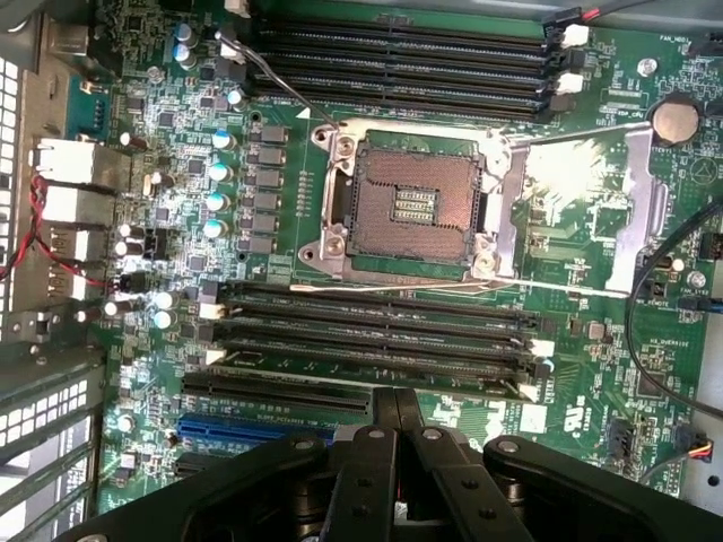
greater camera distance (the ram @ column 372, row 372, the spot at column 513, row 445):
The ram @ column 372, row 372
